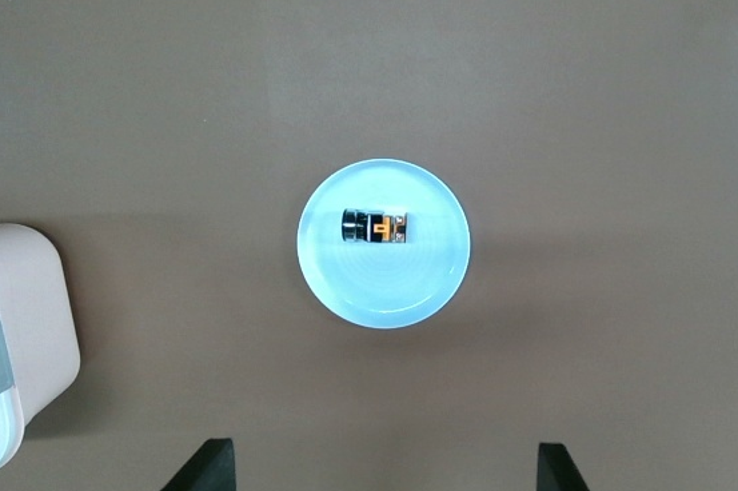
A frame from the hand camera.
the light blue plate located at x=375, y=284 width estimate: 18.4 cm
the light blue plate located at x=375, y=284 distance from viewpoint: 57.8 cm
